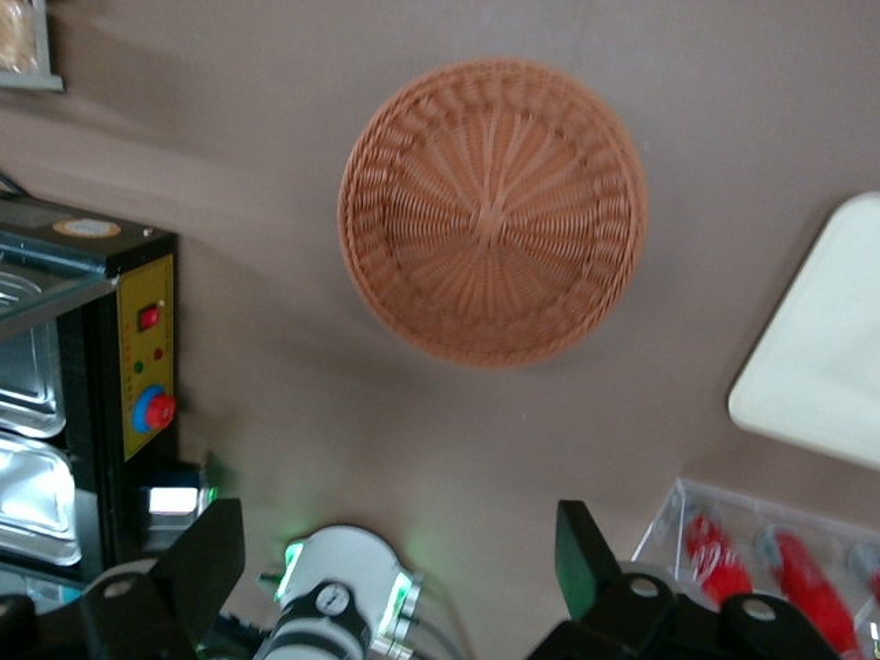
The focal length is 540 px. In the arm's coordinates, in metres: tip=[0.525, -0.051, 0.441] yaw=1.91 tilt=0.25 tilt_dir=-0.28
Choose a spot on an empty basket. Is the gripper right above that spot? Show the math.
Empty basket: pixel (492, 227)
Going straight down, the gripper lands at: (488, 242)
Error right in the image ≈ 0.003 m
Error up in the image ≈ 0.016 m
Image right, in the arm's axes = (cos(yaw), sin(yaw)) = (cos(1.91), sin(1.91)) = (-0.333, 0.943)
Image up, in the arm's axes = (-sin(yaw), cos(yaw)) = (-0.943, -0.333)
Move = error right * image right + error up * image up = 0.003 * (-0.333, 0.943) + 0.016 * (-0.943, -0.333) = (-0.016, -0.002) m
New position = tip + move = (0.525, -0.051) + (-0.016, -0.002) = (0.509, -0.053) m
Length of the move = sqrt((-0.016)^2 + (-0.002)^2) = 0.016 m
Lined up (within 0.02 m)? 0.016 < 0.02, so yes
